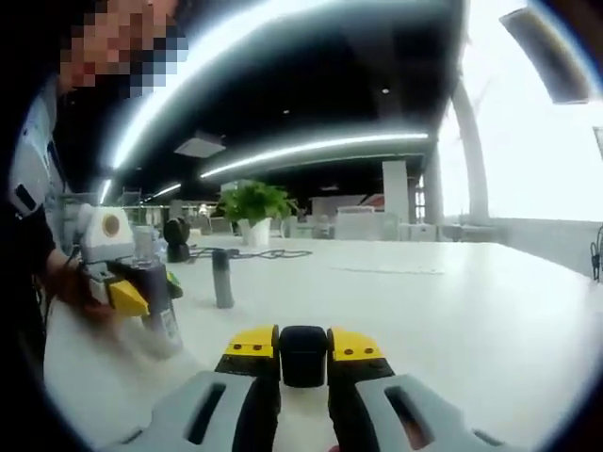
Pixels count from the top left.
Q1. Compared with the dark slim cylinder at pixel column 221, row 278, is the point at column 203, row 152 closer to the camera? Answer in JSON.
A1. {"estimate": false}

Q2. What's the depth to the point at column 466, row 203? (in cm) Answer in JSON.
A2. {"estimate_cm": 209.7}

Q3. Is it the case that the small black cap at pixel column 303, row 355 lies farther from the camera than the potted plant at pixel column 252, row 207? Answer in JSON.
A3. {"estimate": false}

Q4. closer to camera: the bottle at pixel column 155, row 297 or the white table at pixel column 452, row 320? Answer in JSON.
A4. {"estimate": "bottle"}

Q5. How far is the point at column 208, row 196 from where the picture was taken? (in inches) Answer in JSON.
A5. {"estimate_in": 195.1}

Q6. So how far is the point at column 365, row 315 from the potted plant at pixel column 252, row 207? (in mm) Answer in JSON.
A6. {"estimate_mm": 768}

